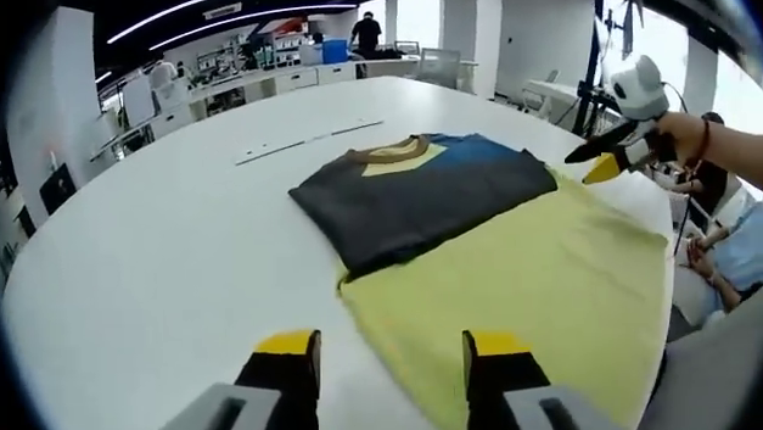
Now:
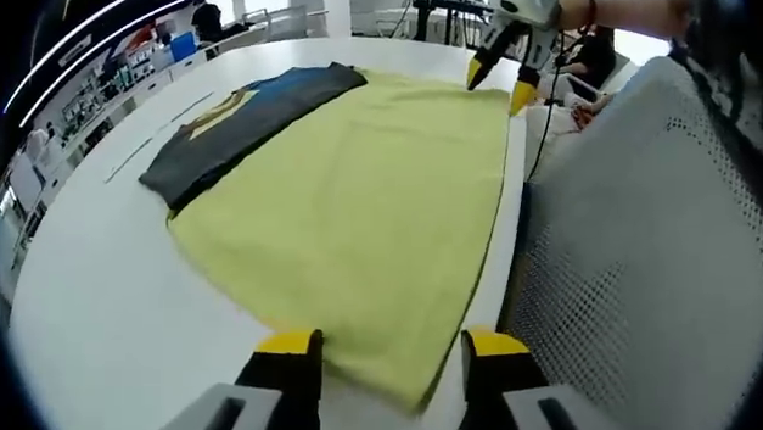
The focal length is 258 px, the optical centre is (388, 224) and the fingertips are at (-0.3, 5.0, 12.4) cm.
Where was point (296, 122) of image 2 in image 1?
[498, 216]
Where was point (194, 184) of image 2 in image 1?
[385, 254]
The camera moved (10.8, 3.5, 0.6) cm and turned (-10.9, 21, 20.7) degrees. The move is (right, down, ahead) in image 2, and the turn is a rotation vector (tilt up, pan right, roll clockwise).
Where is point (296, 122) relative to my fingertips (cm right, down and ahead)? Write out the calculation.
Same point in image 1: (498, 216)
Lens distortion: too large to triangulate
Depth by eye ≈ 26.0 cm
Right of the camera ≈ -10.4 cm
Down from the camera ≈ -11.4 cm
Offset = (right, down, depth) - fingertips = (-10.4, -11.4, 26.0) - (-0.3, 5.0, 12.4) = (-10.1, -16.4, 13.6) cm
Between the fingers? no
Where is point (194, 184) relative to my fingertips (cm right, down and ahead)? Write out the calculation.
Same point in image 1: (385, 254)
Lens distortion: too large to triangulate
Depth by eye ≈ 18.7 cm
Right of the camera ≈ -18.1 cm
Down from the camera ≈ -3.7 cm
Offset = (right, down, depth) - fingertips = (-18.1, -3.7, 18.7) - (-0.3, 5.0, 12.4) = (-17.8, -8.7, 6.3) cm
Between the fingers? no
